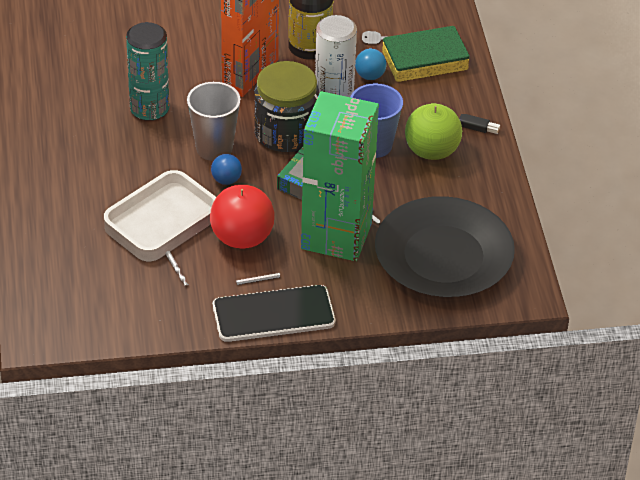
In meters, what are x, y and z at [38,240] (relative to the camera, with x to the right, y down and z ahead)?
(-0.357, 0.001, 2.790)

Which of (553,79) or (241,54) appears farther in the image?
(553,79)

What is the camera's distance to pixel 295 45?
9.963 ft

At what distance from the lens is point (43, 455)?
7.781ft

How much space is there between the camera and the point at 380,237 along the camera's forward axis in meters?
2.784

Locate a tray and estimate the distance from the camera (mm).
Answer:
[159,215], 2822 mm

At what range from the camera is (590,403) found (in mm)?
2442

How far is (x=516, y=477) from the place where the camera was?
252.1 centimetres

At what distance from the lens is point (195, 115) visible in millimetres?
2840

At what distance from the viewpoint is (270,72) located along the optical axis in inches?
113.39

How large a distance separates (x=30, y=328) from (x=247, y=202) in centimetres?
31.0

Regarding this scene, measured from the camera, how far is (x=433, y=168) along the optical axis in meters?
2.899

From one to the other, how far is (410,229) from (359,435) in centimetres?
45.4

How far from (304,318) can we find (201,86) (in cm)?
37.0

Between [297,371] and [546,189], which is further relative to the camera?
[546,189]

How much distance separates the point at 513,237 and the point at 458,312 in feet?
0.498

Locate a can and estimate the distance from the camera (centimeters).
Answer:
(336, 55), 289.1 centimeters

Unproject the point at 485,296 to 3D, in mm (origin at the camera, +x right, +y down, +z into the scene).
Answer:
(206, 70, 2742)

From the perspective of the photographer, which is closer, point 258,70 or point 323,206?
point 323,206
